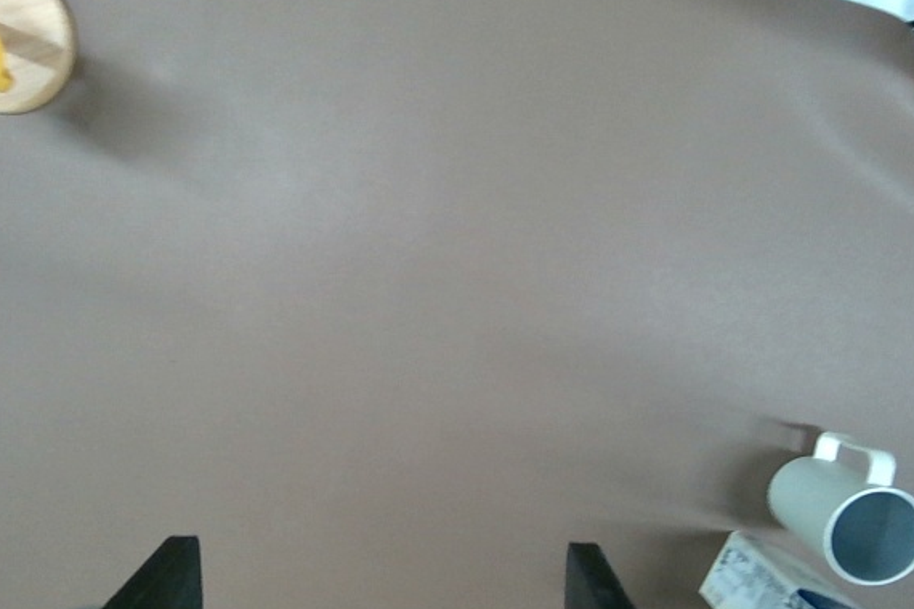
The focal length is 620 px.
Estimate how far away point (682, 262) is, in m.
0.57
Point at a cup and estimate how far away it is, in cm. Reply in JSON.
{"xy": [887, 534], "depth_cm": 53.2}
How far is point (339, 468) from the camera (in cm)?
60.1
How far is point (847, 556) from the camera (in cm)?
53.9
